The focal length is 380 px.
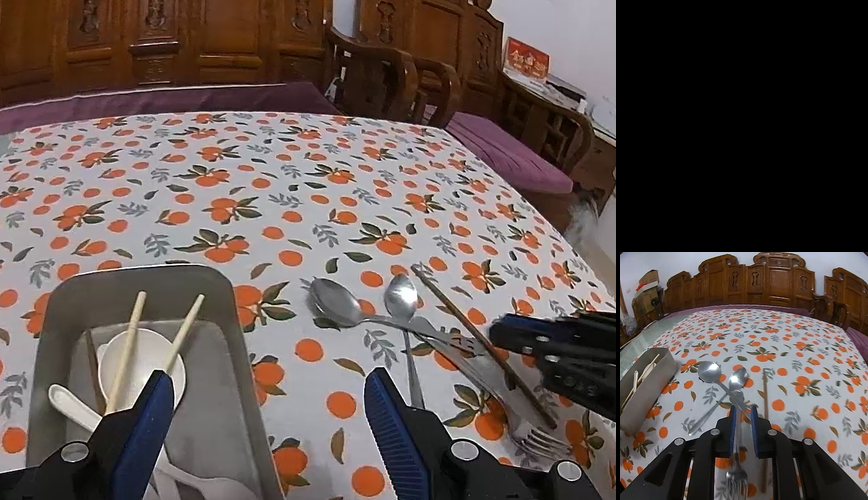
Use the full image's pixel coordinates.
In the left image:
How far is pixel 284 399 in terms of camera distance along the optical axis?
238 millimetres

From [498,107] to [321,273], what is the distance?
1523 millimetres

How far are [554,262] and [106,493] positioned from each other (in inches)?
21.39

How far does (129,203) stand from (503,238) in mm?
457

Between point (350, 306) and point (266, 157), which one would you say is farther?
point (266, 157)

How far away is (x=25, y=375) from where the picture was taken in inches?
7.98

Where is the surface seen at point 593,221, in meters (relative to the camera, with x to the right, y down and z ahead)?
(1.388, -0.166, 1.466)

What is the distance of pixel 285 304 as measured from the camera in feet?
1.00

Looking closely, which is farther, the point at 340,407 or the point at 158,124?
the point at 158,124

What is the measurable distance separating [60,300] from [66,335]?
0.03 m

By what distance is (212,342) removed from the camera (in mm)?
259

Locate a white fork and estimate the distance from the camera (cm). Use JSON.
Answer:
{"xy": [222, 497], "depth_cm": 15.5}

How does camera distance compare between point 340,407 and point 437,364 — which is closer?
point 340,407

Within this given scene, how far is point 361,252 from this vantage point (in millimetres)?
375

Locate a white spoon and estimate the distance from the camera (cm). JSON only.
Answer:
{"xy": [73, 404], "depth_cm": 17.0}

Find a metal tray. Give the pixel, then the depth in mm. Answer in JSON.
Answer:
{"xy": [141, 275], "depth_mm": 235}

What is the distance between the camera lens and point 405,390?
0.26 meters

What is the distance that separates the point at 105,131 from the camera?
522 mm

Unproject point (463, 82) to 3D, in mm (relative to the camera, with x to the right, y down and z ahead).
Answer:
(656, -698, 1388)

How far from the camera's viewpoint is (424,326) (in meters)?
0.31
